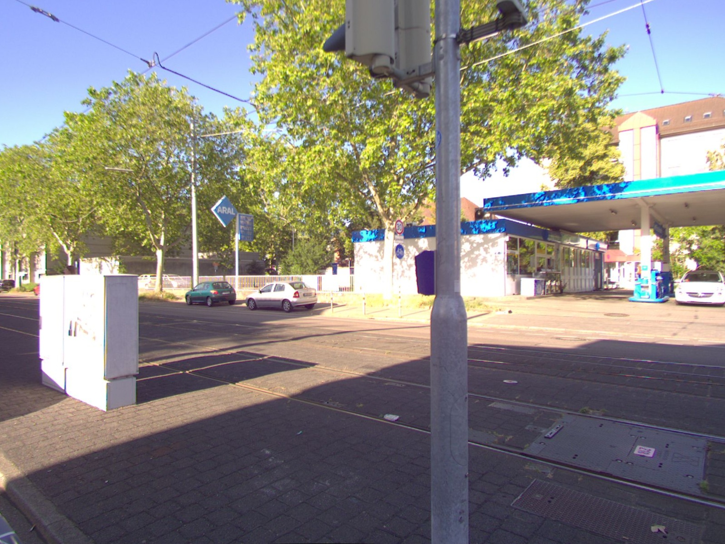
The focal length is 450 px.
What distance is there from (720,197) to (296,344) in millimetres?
21100

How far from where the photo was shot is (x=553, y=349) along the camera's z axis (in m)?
8.82

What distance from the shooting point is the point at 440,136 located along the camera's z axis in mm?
1864

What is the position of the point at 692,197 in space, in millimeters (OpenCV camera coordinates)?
(14298, -3149, 20909)

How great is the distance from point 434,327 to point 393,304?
697 cm

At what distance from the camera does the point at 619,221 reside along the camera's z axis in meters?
29.4

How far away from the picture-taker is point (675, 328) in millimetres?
13364

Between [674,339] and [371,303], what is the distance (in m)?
12.5

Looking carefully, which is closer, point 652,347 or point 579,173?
point 652,347

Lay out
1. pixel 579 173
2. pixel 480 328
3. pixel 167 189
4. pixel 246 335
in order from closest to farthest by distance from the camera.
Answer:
pixel 246 335
pixel 480 328
pixel 167 189
pixel 579 173

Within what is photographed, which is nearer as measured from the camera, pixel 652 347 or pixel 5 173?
pixel 652 347

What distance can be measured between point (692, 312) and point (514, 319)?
6.40 metres

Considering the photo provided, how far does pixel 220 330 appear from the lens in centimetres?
1157

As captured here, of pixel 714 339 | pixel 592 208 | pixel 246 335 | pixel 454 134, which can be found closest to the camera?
pixel 454 134

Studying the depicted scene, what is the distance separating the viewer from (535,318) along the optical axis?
639 inches

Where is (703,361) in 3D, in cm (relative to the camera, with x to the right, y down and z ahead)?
(536, 137, 761)

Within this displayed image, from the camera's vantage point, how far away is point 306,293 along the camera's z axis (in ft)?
69.4

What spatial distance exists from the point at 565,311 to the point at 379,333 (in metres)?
10.0

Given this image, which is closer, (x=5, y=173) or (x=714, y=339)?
(x=714, y=339)

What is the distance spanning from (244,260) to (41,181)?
80.2 feet

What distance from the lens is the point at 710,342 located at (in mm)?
10867

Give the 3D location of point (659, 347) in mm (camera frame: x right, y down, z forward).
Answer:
(6022, 1493, 9747)

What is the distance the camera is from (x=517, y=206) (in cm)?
2276
